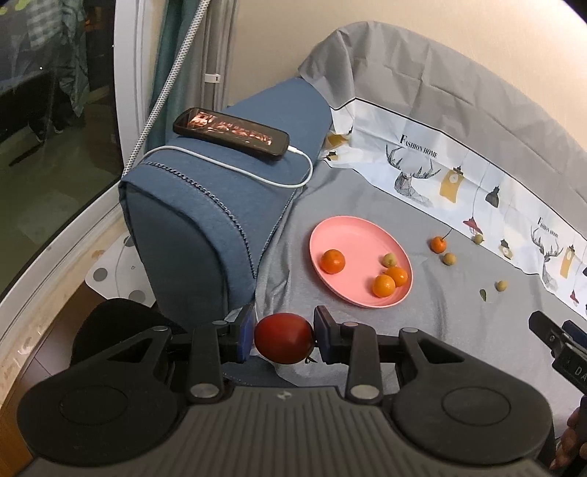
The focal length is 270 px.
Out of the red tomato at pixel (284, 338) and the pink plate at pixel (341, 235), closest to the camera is the red tomato.
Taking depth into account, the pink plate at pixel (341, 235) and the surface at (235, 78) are 893 mm apart.
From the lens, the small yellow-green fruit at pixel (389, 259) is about 482 mm away.
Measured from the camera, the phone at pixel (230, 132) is 356 mm away.
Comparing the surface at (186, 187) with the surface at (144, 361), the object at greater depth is the surface at (186, 187).
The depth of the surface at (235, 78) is 988 mm.
